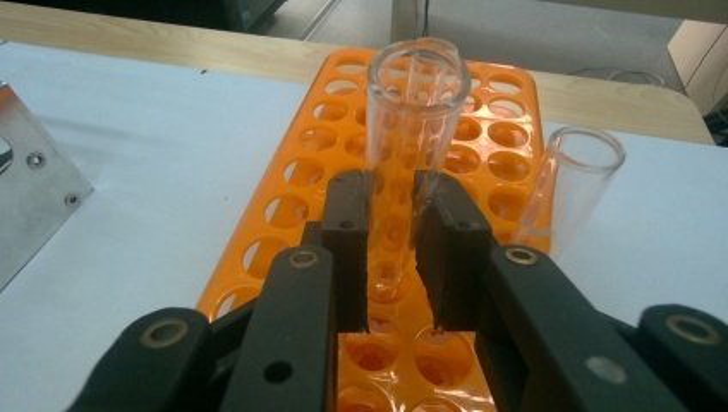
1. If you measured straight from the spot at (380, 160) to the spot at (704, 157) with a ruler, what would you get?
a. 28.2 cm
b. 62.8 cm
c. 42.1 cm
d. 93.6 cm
a. 28.2 cm
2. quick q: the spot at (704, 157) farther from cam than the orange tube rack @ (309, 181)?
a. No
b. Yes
b. Yes
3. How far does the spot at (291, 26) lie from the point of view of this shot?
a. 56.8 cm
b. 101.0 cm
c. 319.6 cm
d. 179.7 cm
d. 179.7 cm
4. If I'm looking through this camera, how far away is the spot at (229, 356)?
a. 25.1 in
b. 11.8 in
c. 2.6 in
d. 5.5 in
c. 2.6 in
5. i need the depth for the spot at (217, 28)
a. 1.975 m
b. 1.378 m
b. 1.378 m
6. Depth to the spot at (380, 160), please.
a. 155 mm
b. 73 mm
b. 73 mm
